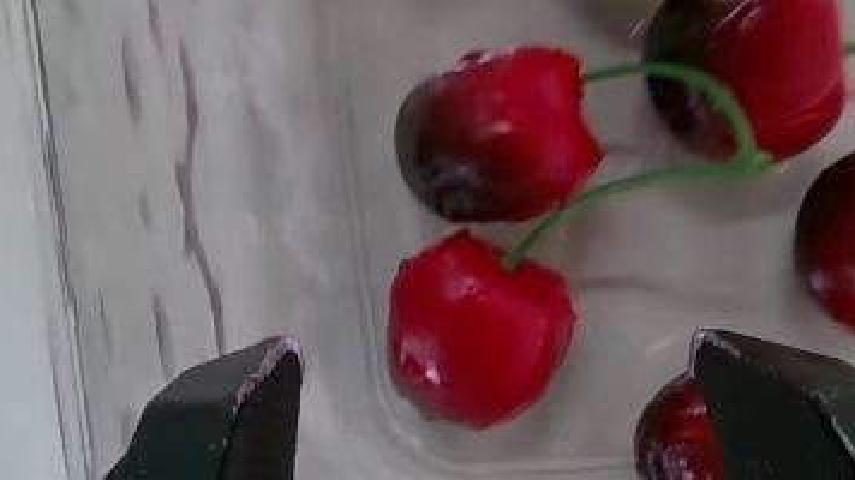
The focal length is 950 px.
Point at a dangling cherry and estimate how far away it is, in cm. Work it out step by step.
Location: (481, 330)
Edges: (391, 296), (555, 371)
Span in pixels = √((555 - 391)² + (371 - 296)²) = 180 px
Actual span ≈ 2.8 cm
Distance from the camera = focal length · actual span / span in pixels = 950 · 2.8 / 180 = 14.8 cm
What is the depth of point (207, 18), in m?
0.160
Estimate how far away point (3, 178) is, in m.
0.166
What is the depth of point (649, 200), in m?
0.158
